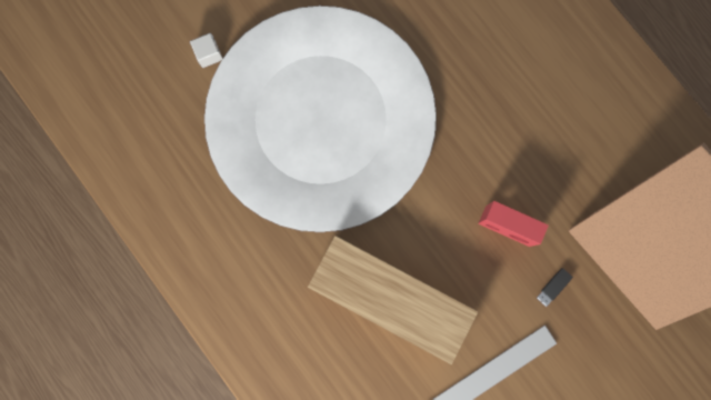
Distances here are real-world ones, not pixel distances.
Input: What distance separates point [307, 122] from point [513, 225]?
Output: 26.0 cm.
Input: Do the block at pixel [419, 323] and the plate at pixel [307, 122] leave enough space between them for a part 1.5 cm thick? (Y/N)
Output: N.
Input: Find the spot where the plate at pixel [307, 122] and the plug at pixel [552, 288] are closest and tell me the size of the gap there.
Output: 18.5 cm.
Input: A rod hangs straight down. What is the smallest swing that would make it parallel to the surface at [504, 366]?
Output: 90 deg.
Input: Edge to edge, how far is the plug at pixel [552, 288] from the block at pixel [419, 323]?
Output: 7.4 cm.
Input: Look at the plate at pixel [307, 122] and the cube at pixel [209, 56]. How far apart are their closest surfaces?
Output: 0.5 cm.
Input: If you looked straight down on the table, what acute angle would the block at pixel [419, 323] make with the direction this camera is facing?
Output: 61 deg.
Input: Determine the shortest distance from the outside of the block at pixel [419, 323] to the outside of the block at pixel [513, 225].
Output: 9.1 cm.
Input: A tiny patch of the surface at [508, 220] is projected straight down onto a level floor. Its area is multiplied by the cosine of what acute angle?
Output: 0 deg.
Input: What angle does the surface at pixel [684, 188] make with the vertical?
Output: 38 deg.
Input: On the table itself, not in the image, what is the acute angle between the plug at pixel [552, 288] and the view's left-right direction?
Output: 47 deg.
